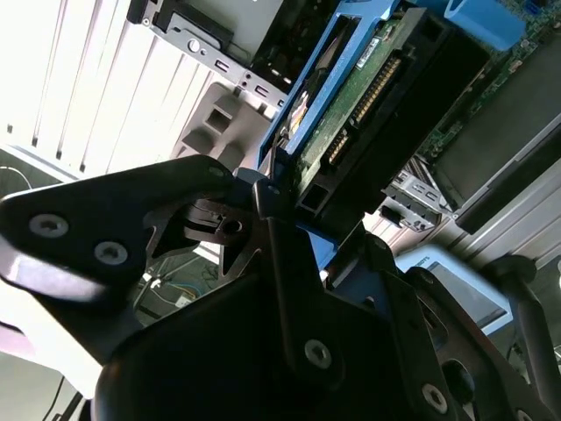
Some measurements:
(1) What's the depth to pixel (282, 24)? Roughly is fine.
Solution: approx. 39 cm
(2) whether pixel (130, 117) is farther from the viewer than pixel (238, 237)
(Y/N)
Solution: Y
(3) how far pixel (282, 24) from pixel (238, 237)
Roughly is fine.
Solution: approx. 36 cm
